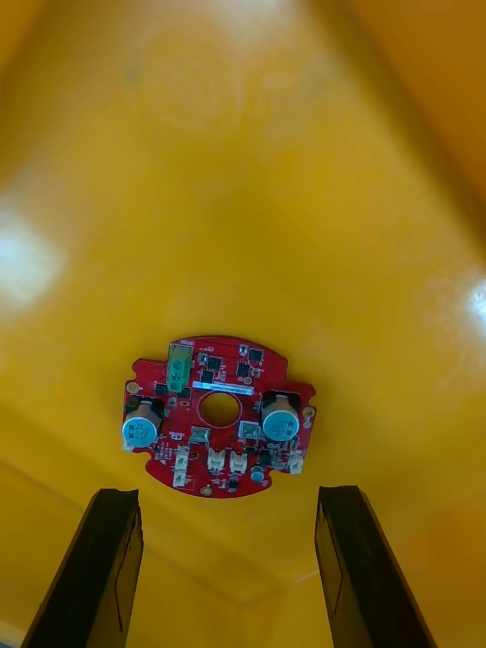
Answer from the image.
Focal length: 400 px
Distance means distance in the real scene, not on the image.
[request] What's the as-the-crow-flies distance from pixel (326, 70) to pixel (264, 468)? Round it. Use a full sentence.
[reply] Pixel (264, 468) lies at a distance from pixel (326, 70) of about 0.17 meters.
[request] Estimate the distance that separates pixel (265, 642) and pixel (469, 523). Round it. Tell me briefly.
[reply] The distance separating pixel (265, 642) and pixel (469, 523) is roughly 0.16 meters.
[request] Say the depth of pixel (264, 468). Round it. Tell me briefly.
[reply] From the lens, pixel (264, 468) is about 0.20 meters away.
[request] i need the depth for pixel (25, 161)
Round it. Tell me briefly.
[reply] The range from the camera to pixel (25, 161) is 0.15 meters.
[request] What's the camera depth reading for pixel (265, 642)? Round it. Tell me briefly.
[reply] The picture puts pixel (265, 642) at a depth of 0.26 meters.
[request] Give me the direct distance from pixel (25, 161) to pixel (177, 264). Round it. Tell me briefly.
[reply] The straight-line distance between pixel (25, 161) and pixel (177, 264) is 0.07 meters.
[request] Is pixel (326, 70) further away from the camera than pixel (469, 523)? Yes or no?
[reply] No
